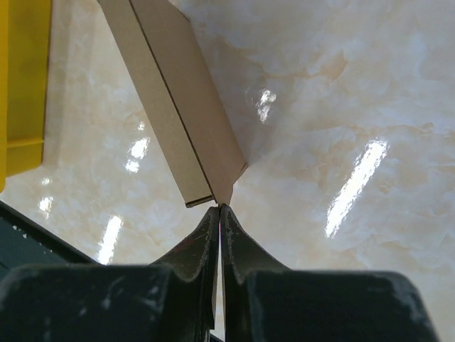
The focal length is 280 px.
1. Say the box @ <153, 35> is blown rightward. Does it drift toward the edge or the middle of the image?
the middle
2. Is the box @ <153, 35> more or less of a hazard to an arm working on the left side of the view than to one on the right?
more
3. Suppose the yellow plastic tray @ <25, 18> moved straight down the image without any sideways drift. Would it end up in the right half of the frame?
no
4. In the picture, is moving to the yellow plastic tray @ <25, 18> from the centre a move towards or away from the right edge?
away from
